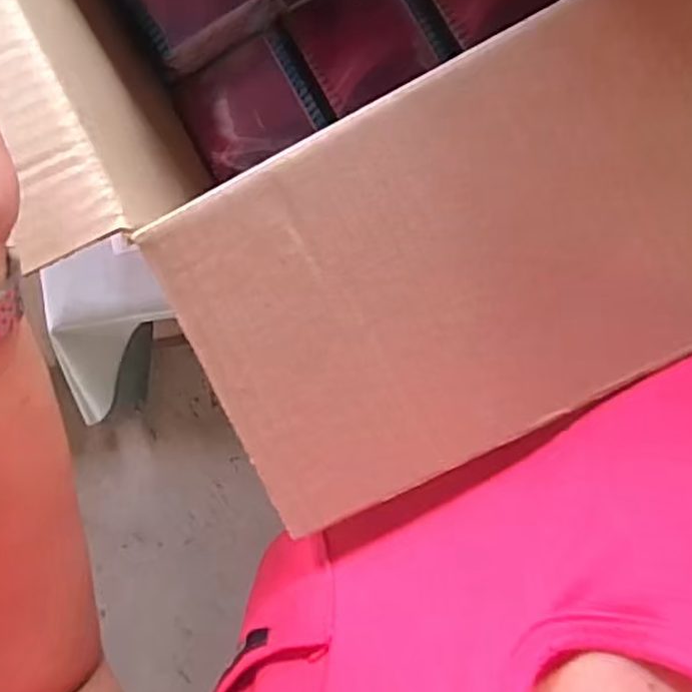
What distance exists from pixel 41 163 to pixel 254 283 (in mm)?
100

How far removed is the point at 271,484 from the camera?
11.72 inches

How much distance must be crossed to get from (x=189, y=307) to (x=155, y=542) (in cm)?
124.8

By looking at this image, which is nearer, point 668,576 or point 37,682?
point 668,576

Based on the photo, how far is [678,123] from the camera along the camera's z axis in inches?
10.36

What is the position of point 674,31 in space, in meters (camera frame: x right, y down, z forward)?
(0.122, -0.118, 0.256)

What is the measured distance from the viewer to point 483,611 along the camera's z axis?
25.4 cm

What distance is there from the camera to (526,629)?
23.9 centimetres

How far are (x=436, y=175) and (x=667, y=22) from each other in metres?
0.102

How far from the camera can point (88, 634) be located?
12.46 inches

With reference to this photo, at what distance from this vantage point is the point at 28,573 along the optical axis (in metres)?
0.253

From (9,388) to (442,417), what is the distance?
6.35 inches

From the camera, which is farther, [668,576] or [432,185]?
[432,185]

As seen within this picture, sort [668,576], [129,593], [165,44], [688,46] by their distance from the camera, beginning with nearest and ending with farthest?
[668,576] → [688,46] → [165,44] → [129,593]

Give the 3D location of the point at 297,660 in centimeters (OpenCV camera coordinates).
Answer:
(-1.9, 11.2, 27.8)

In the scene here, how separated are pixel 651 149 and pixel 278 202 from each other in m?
0.143

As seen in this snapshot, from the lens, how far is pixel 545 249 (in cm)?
27.7

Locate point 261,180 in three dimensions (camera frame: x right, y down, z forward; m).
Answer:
(-0.034, -0.067, 0.270)

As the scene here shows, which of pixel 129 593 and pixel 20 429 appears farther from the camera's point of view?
pixel 129 593

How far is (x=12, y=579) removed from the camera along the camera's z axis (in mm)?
248

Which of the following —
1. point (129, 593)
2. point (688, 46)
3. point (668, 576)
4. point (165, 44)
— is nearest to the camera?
point (668, 576)

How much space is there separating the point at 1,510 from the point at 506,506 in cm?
18.0

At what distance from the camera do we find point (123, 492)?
54.84 inches
